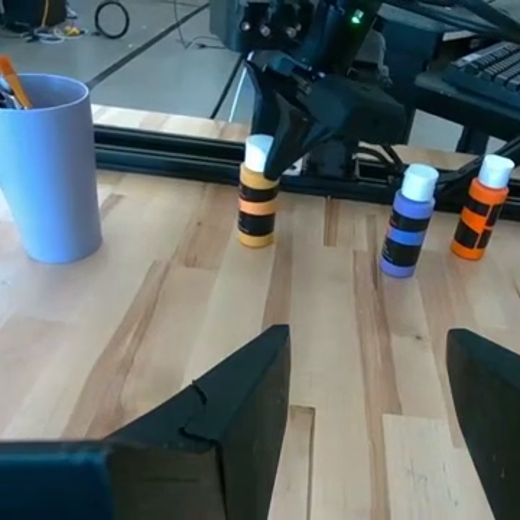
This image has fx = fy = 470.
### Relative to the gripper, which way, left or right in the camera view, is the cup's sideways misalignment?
left

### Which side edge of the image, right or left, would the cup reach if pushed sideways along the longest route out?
right

